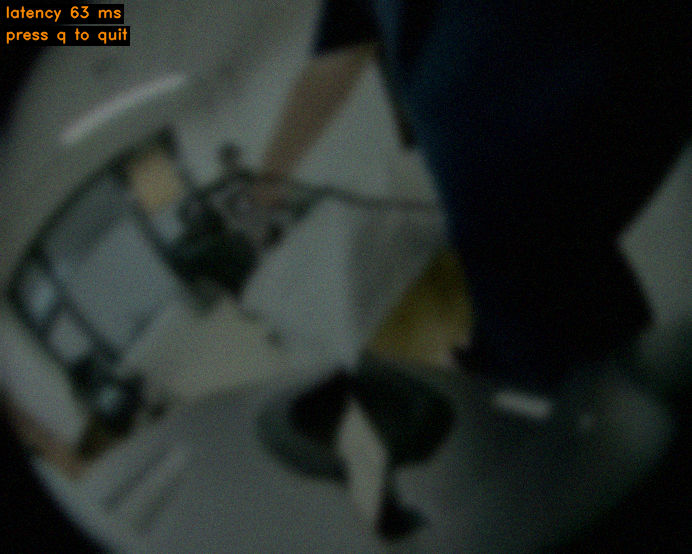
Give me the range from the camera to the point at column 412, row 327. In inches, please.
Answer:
Looks like 12.2 inches.
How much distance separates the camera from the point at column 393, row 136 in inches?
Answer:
Looks like 37.1 inches.
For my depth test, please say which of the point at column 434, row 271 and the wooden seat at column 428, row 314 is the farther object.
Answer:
The farther one is the point at column 434, row 271.
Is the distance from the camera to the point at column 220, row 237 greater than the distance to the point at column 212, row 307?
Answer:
no
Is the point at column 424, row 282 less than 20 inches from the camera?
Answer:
yes
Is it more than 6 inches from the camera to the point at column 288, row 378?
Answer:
no
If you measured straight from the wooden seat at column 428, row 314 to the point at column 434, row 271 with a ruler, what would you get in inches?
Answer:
I'd say 5.4 inches.
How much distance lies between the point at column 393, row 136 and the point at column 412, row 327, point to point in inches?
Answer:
About 49.1 inches, straight-line.
